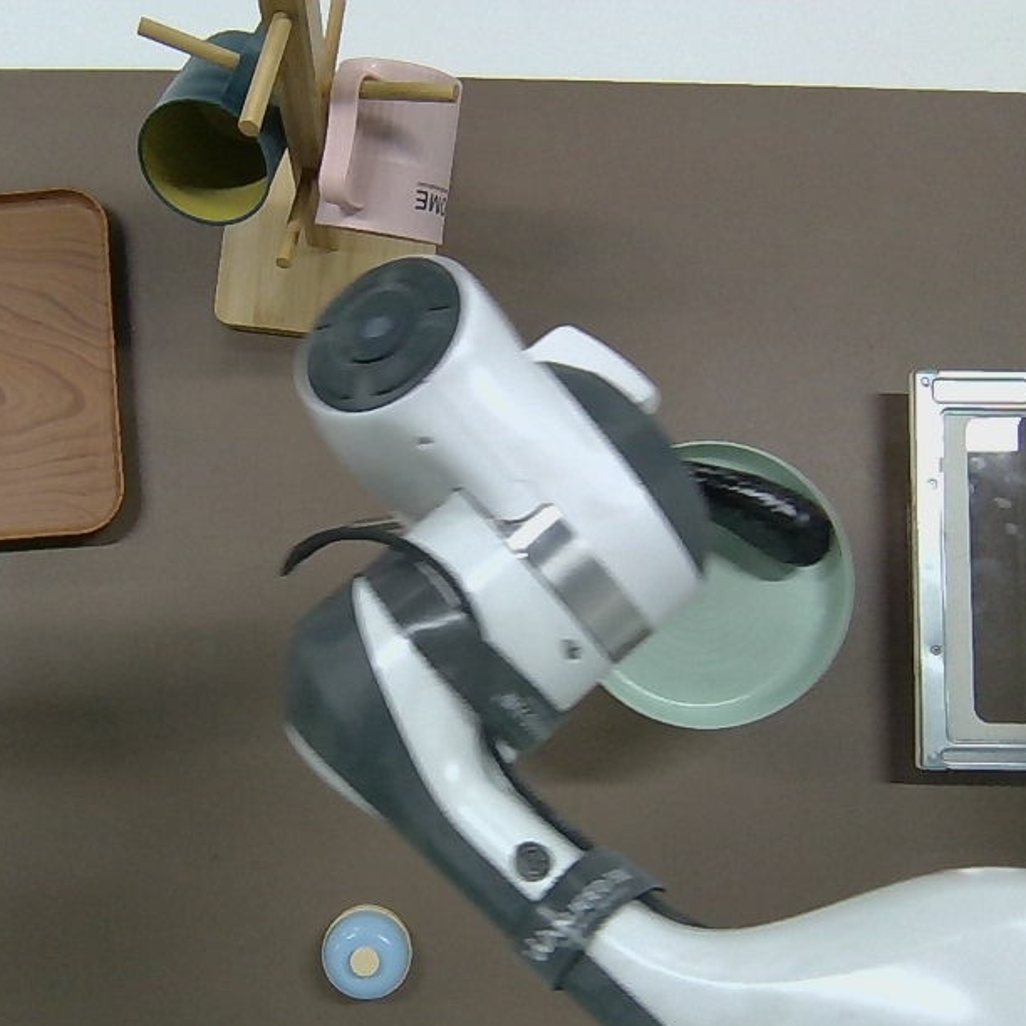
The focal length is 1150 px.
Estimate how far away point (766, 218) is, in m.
0.881
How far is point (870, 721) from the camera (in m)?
0.847
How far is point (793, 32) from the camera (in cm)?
89.4
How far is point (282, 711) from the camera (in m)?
0.424
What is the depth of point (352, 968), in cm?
79.6
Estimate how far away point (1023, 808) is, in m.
0.843
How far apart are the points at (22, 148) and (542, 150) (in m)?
0.399
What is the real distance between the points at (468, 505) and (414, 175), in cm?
35.1
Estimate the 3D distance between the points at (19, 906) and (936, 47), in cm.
95.0
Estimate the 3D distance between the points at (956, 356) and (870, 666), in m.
0.248
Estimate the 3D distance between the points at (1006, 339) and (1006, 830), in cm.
37.0
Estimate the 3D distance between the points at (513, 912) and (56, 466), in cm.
58.3
